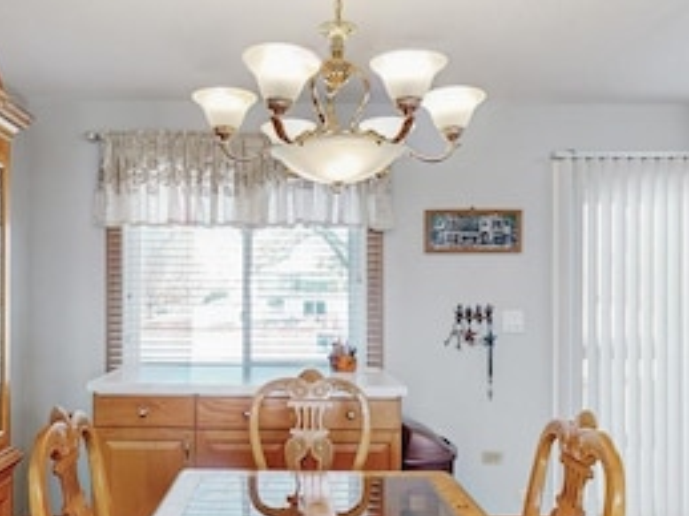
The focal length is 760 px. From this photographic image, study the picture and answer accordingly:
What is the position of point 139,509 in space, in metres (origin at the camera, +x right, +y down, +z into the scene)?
(-1.01, 1.23, 3.60)

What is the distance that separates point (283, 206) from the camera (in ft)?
14.1

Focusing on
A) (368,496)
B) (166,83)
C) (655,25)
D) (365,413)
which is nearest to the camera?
(368,496)

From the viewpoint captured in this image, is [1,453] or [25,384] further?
[25,384]

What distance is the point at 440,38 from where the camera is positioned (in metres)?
3.44

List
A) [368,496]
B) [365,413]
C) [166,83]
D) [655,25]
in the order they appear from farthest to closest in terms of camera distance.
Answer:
[166,83], [655,25], [365,413], [368,496]

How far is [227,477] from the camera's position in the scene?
2.49 m

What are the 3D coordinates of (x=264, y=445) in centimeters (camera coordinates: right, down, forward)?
(-40, 92, 365)

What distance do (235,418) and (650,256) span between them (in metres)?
2.56

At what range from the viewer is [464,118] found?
232 centimetres

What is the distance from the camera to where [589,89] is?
14.2 ft

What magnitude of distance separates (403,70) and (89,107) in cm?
282

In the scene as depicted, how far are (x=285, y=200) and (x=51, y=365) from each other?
1647 millimetres

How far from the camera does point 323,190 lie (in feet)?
14.2

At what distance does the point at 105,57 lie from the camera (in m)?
3.60

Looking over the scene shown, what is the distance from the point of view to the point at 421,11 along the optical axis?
3130 mm

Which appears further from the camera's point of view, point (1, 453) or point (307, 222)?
point (307, 222)

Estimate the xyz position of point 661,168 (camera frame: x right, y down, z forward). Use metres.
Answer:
(1.79, -0.50, 4.58)

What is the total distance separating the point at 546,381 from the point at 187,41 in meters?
2.73

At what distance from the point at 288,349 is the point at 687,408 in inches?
90.9

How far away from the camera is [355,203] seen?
4.34 meters

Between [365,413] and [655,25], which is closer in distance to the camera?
[365,413]

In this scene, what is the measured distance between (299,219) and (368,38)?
48.2 inches
